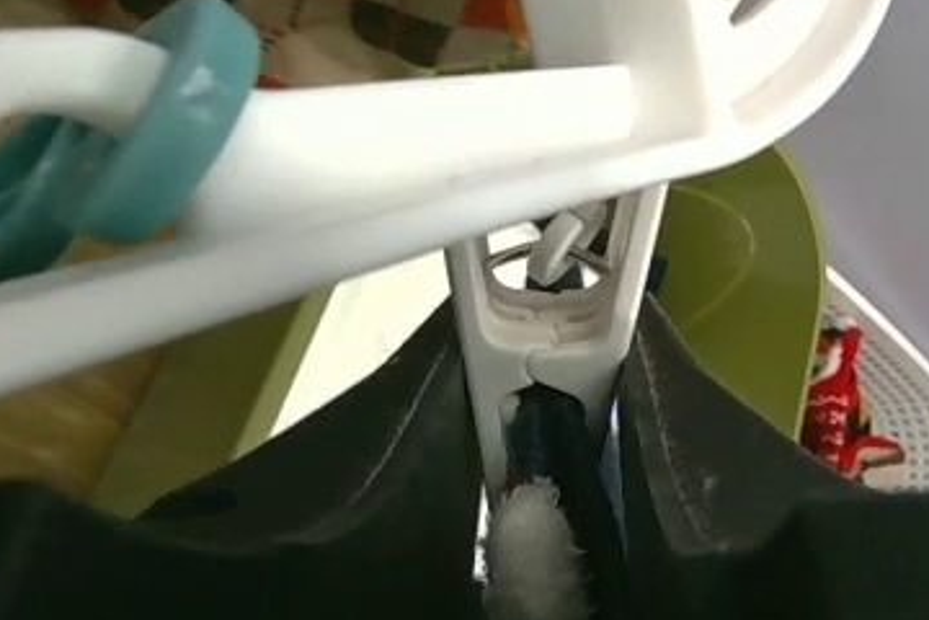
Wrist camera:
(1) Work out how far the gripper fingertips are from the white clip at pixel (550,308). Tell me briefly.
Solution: The distance separating the white clip at pixel (550,308) from the fingertips is 26mm.
